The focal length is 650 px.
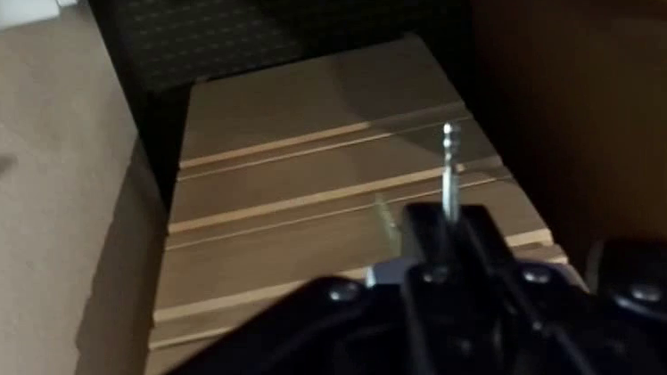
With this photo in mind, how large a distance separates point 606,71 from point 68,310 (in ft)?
2.057

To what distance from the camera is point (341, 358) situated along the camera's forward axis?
0.119 m

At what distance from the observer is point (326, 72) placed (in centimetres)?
113.0

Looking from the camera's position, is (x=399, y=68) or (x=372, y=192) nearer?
(x=372, y=192)

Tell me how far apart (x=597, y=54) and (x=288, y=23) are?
64.4 centimetres

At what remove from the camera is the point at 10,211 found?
64.8cm

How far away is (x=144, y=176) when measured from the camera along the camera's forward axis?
45.86 inches

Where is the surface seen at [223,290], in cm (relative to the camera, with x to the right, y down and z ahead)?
(-11.4, 10.7, 68.1)

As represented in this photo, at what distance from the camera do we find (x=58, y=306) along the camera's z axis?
70.8 cm

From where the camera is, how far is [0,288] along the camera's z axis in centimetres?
59.8

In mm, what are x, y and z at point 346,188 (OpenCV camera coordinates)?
(16, 1, 797)

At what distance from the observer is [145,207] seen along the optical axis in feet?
3.720

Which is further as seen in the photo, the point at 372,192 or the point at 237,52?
the point at 237,52

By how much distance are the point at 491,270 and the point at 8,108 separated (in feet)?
2.236

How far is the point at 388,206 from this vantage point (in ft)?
2.456

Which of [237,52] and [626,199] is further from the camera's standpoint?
[237,52]

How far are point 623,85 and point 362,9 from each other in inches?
25.47
